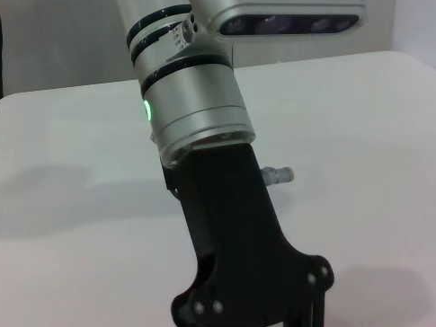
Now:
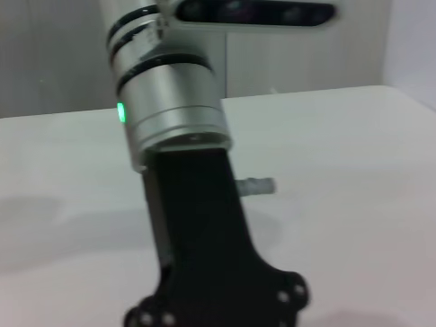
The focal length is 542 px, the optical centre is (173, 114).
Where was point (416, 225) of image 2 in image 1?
[429, 183]
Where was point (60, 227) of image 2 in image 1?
[83, 196]
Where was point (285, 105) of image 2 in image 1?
[295, 72]
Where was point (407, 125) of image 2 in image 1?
[417, 87]
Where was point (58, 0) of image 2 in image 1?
out of view
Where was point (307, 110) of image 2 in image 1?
[318, 77]
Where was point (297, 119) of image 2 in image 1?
[308, 86]
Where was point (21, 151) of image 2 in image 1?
[38, 125]
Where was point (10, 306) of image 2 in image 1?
[41, 270]
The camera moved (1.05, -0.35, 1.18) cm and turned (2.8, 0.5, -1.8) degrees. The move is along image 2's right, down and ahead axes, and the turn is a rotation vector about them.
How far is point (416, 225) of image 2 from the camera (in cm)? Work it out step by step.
Match in image 1: (429, 183)
Lens distortion: small
Without the rotation = (429, 183) rotated by (-2.8, -0.5, 1.8) degrees = (422, 218)
Shift in y = 218 - 225 = -7 px, too small to triangulate
Estimated depth ≈ 48.5 cm
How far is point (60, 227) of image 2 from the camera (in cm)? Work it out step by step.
Match in image 1: (83, 196)
Lens distortion: small
Without the rotation = (83, 196) rotated by (-2.8, -0.5, 1.8) degrees = (74, 220)
Shift in x = 74 - 60 = 14 px
Pixels from centre = 74 - 173 = -99 px
Depth = (focal length · move right - pixels from centre · move ahead) / shift = (542 · 1.05 - (-99) · 1.18) / 14 = (569.1 - (-116.82)) / 14 = 685.92 / 14 = 49.0 cm
